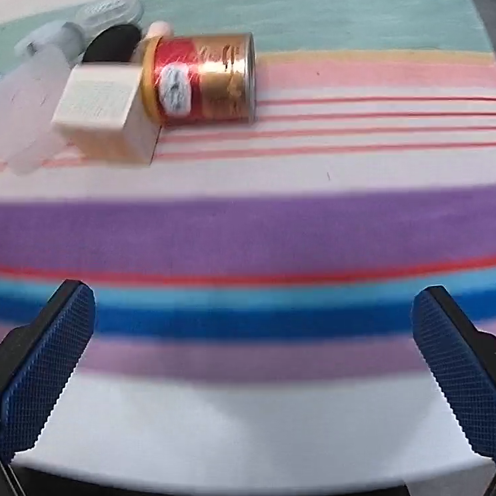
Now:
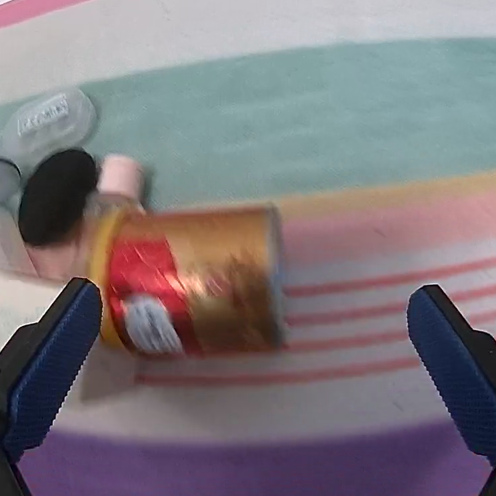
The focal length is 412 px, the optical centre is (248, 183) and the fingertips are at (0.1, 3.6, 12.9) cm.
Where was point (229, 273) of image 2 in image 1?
[226, 54]
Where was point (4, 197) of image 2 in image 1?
[71, 55]
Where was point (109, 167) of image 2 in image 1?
[152, 27]
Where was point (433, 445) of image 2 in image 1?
[354, 210]
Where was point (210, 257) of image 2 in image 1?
[215, 46]
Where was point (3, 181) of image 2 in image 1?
[73, 43]
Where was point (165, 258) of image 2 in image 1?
[188, 46]
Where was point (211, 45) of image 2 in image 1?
out of view
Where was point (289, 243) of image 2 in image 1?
[259, 74]
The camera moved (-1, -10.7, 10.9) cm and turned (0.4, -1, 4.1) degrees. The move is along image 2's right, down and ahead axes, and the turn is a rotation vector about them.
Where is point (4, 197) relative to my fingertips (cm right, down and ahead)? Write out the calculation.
In image 1: (71, 55)
Lens distortion: too large to triangulate
Depth by eye ≈ 20.3 cm
Right of the camera ≈ -13.8 cm
Down from the camera ≈ 0.7 cm
From the fingertips = (right, down, depth) - fingertips = (-13.8, 0.7, 20.3) - (0.1, 3.6, 12.9) = (-13.9, -2.9, 7.4) cm
Is that point where the fingertips would close? no
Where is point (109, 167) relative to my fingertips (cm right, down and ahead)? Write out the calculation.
In image 1: (152, 27)
Lens distortion: too large to triangulate
Depth by eye ≈ 19.3 cm
Right of the camera ≈ -6.8 cm
Down from the camera ≈ -0.8 cm
From the fingertips = (right, down, depth) - fingertips = (-6.8, -0.8, 19.3) - (0.1, 3.6, 12.9) = (-6.9, -4.4, 6.4) cm
Is that point where the fingertips would close? no
